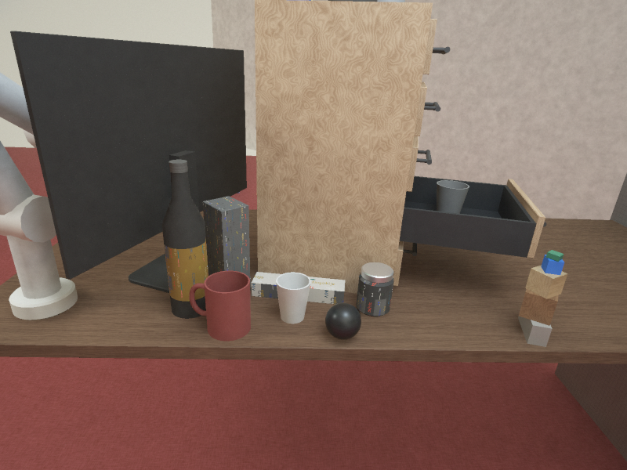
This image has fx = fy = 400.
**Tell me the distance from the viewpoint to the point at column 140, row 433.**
~53.6 inches

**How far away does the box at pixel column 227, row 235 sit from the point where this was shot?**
~31.1 inches

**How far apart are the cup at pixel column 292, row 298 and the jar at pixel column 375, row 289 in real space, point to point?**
~6.4 inches

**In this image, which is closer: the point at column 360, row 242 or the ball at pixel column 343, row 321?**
the ball at pixel column 343, row 321

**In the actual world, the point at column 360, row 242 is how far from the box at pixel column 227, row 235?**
~10.8 inches

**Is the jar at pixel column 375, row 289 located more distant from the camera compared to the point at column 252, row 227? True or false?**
false

